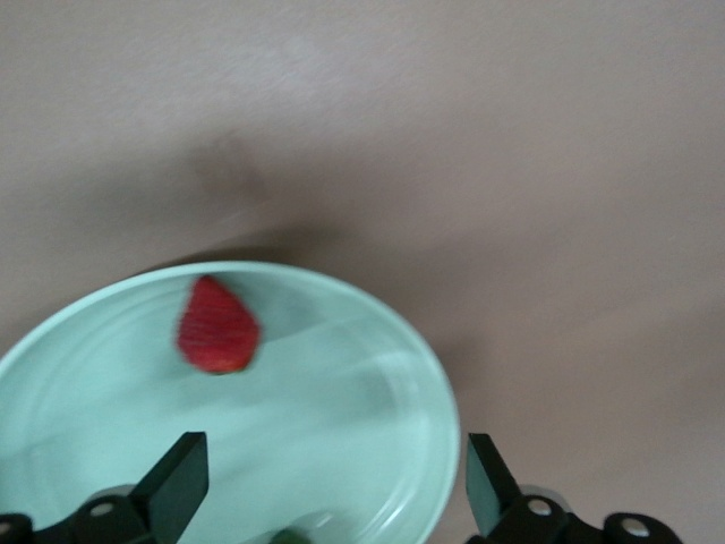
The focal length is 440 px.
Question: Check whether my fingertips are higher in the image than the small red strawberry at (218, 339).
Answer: No.

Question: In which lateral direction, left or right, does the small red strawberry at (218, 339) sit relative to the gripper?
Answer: Left.

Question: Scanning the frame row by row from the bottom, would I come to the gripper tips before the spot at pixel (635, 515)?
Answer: No.

